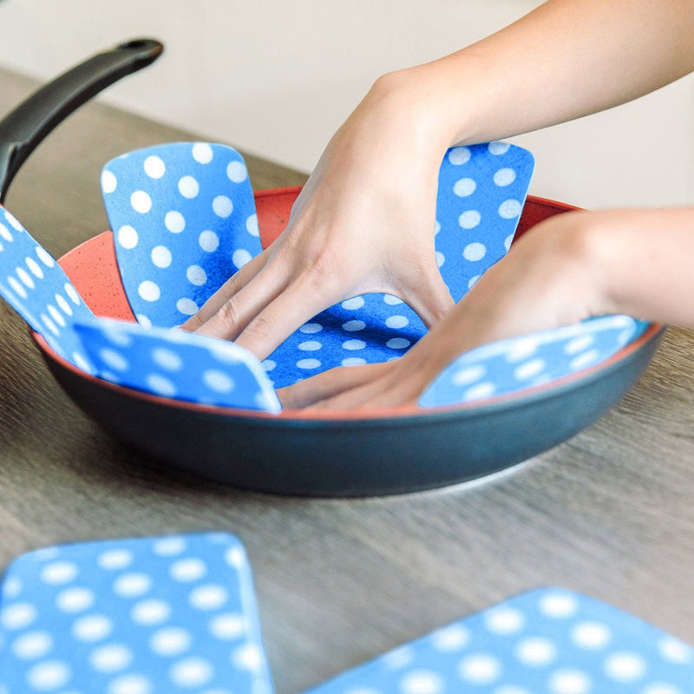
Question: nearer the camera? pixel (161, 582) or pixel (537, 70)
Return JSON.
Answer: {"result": "pixel (161, 582)"}

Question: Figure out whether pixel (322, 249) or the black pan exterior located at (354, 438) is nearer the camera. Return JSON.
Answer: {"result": "black pan exterior located at (354, 438)"}

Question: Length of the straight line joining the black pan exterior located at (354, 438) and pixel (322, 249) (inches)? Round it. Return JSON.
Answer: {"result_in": 8}

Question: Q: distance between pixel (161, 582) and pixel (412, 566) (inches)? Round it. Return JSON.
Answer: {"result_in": 4}

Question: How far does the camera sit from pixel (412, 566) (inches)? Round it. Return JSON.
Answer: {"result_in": 24}

